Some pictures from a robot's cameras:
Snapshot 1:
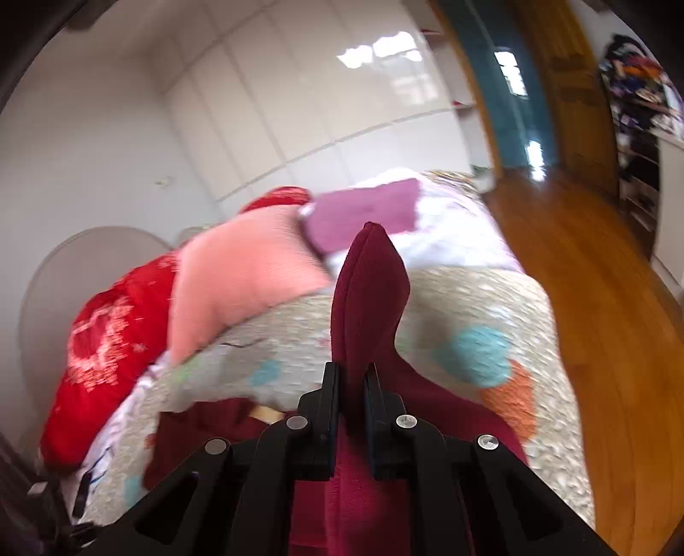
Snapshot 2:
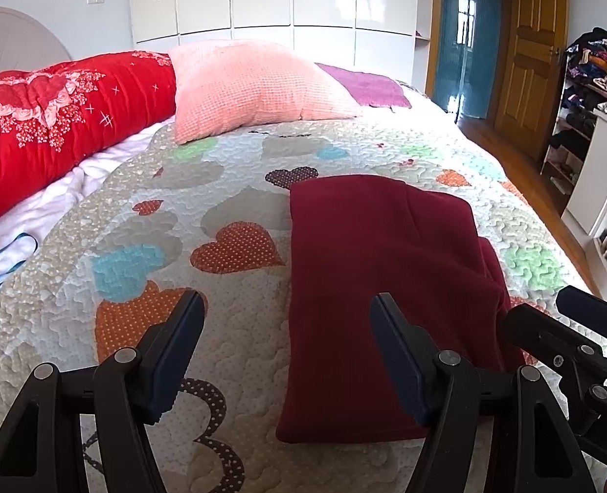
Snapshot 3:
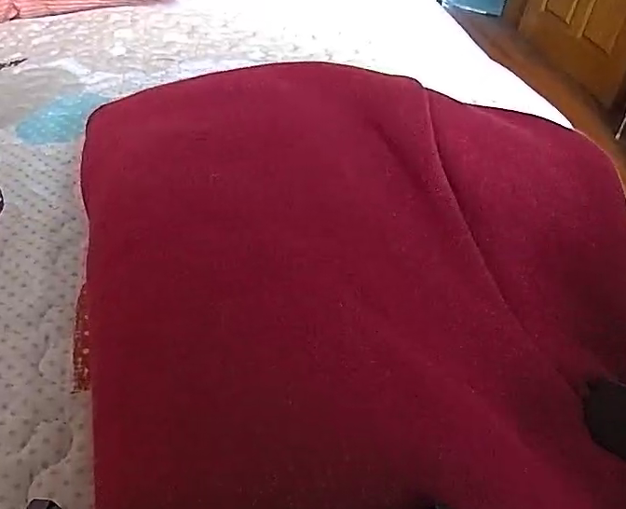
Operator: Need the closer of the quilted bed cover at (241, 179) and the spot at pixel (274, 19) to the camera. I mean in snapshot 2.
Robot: the quilted bed cover at (241, 179)
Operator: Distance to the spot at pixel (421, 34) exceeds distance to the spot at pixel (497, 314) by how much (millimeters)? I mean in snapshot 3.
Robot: 329 millimeters
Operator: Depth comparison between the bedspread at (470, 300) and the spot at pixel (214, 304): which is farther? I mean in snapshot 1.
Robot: the spot at pixel (214, 304)
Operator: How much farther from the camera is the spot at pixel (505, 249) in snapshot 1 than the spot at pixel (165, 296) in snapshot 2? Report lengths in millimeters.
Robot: 205 millimeters
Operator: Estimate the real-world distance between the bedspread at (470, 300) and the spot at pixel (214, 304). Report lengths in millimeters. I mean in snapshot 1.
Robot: 465 millimeters
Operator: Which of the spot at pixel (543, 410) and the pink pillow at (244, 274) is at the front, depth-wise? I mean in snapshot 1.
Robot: the spot at pixel (543, 410)
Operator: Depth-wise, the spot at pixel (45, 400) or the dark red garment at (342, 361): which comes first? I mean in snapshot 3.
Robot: the dark red garment at (342, 361)
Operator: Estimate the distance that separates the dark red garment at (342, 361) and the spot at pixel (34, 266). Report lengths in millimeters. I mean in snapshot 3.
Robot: 130 millimeters
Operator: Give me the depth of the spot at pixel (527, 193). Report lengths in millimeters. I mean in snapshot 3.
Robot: 176 millimeters
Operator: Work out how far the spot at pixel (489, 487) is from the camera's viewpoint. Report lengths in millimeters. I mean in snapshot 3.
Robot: 120 millimeters
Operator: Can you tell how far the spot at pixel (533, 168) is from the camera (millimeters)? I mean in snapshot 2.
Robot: 1840 millimeters
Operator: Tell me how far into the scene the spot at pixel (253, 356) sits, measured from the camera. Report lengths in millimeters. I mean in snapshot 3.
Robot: 127 millimeters
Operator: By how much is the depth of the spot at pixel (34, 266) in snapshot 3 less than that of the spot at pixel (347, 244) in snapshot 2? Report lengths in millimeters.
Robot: 47 millimeters
